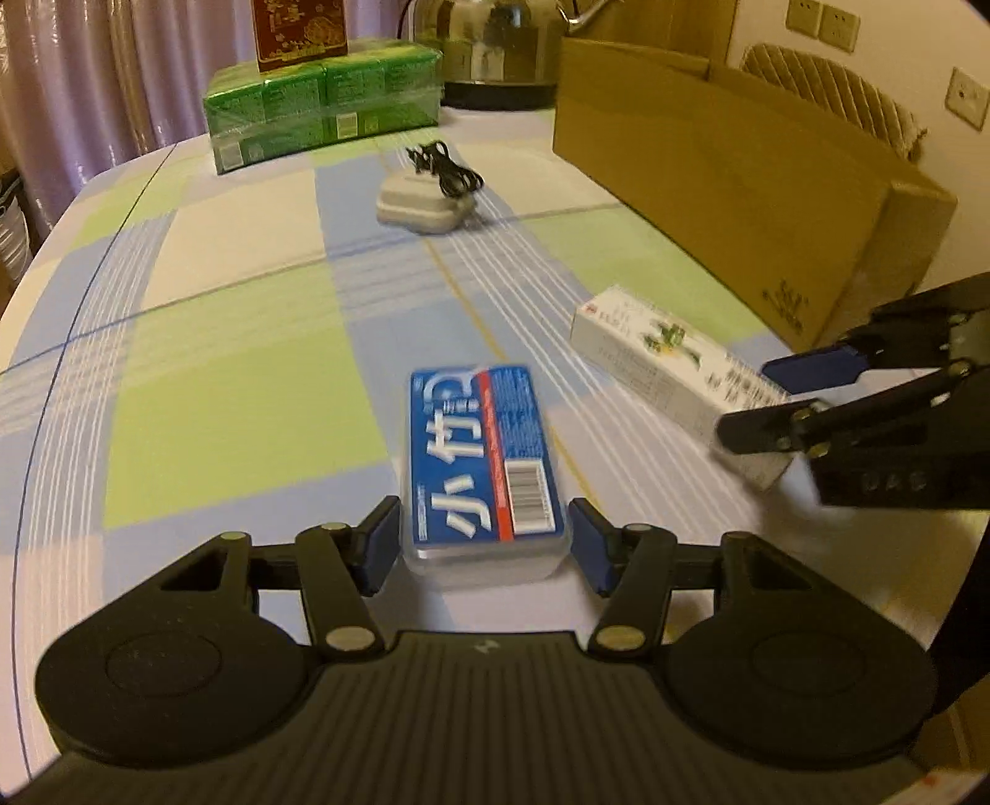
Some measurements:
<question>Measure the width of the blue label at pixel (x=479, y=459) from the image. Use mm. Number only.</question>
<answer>45</answer>
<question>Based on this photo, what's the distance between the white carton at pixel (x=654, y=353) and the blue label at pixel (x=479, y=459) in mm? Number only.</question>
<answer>103</answer>
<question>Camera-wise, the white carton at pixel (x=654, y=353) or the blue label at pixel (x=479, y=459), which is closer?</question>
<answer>blue label</answer>
